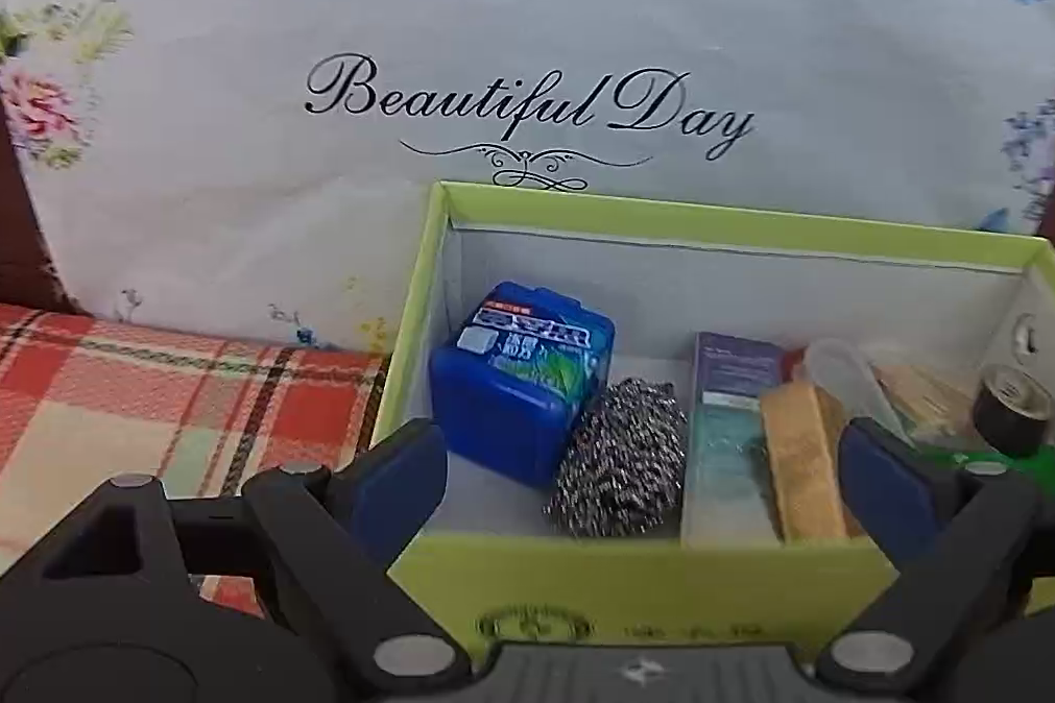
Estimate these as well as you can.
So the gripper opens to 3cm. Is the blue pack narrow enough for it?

no

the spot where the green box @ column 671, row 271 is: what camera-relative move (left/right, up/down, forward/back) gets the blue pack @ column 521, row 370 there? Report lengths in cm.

5.7cm to the right, 3.4cm up, 5.5cm forward

